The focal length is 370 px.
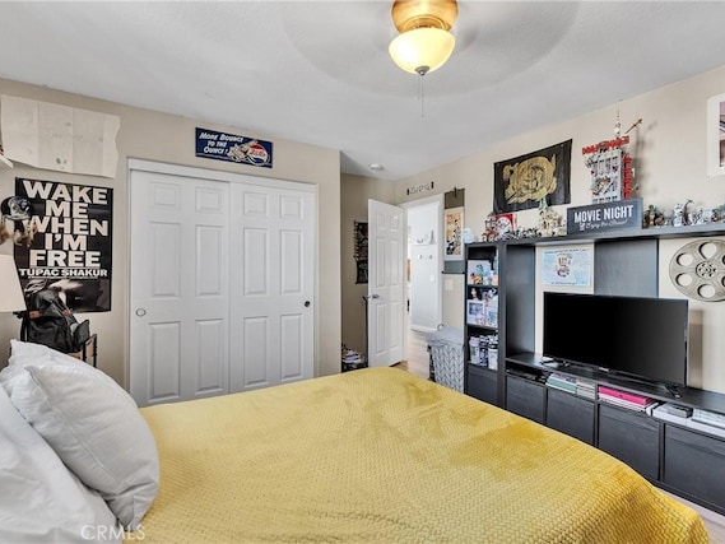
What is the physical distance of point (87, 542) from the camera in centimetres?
85

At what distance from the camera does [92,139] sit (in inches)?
112

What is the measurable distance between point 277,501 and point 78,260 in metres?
2.58

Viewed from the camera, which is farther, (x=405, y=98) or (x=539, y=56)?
(x=405, y=98)

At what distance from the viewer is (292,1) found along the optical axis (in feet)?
5.68

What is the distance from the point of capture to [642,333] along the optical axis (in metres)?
2.28

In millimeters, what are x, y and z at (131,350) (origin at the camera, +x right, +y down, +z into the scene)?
(-1805, 621, 3010)

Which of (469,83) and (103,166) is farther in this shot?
(103,166)

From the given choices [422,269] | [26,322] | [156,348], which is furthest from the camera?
[422,269]

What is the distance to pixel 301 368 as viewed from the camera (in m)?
3.73

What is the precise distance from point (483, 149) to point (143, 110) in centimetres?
305

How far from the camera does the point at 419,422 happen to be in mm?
1643

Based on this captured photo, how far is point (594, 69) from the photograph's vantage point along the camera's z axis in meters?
2.22

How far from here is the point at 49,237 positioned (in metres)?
2.70

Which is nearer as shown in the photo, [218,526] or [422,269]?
[218,526]

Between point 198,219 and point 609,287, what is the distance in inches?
131

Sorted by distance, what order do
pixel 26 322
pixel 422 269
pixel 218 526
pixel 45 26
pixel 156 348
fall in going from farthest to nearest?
pixel 422 269 → pixel 156 348 → pixel 26 322 → pixel 45 26 → pixel 218 526

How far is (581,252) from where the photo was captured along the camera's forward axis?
2.87 metres

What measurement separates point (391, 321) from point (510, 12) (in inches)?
139

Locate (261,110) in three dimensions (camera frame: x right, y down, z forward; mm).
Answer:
(-784, -1273, 2964)

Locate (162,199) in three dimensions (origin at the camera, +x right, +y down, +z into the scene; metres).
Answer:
(-1.63, -0.60, 3.13)

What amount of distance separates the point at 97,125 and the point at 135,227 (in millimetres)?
777

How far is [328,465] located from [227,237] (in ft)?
8.33
